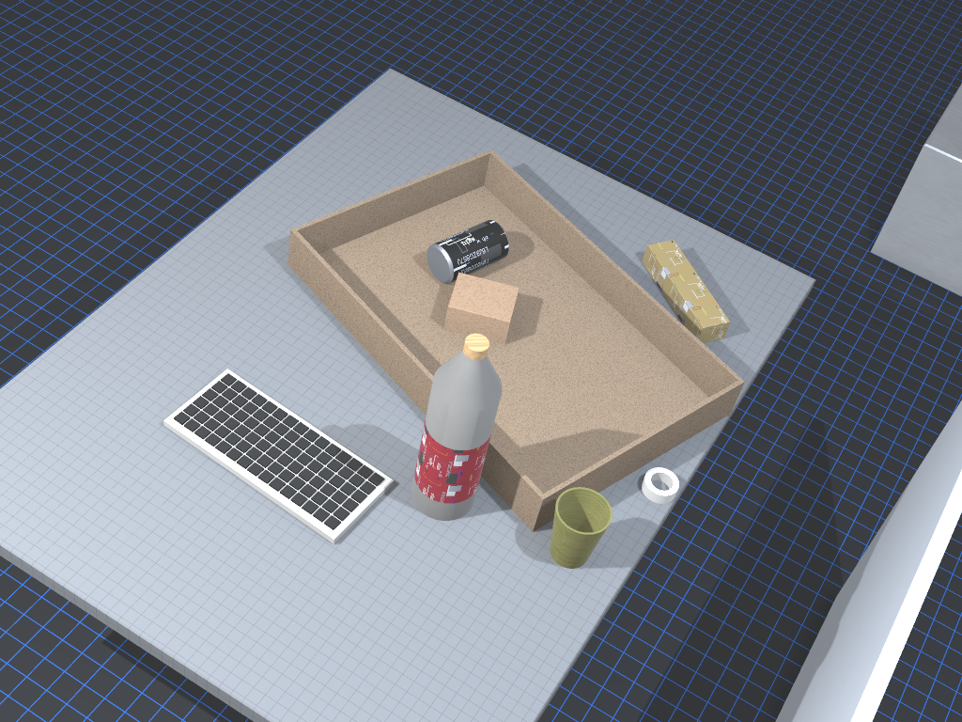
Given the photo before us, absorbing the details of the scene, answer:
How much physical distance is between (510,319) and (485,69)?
188.8 centimetres

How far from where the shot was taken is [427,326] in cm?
209.9

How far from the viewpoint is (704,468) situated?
9.690 ft

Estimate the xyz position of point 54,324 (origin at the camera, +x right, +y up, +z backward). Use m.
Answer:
(-0.913, 0.078, -2.940)

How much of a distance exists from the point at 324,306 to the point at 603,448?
479 millimetres

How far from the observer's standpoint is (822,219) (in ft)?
11.773

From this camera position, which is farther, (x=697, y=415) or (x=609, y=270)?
(x=609, y=270)

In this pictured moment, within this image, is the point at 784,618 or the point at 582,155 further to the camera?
the point at 582,155

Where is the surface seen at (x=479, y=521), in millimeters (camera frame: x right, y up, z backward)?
(-2, -219, -1873)

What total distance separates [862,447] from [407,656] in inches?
65.26

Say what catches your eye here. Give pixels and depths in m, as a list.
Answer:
- box [481, 307]: 2.073 m
- can [468, 251]: 2.138 m

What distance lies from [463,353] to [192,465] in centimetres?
44.1

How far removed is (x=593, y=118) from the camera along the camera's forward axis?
3725 mm

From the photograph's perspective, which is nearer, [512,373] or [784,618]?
[512,373]

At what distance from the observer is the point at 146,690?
241.1 centimetres

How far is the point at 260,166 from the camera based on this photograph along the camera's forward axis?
133.19 inches

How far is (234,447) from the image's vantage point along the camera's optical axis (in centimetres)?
187.5

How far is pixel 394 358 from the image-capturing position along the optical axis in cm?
199.2
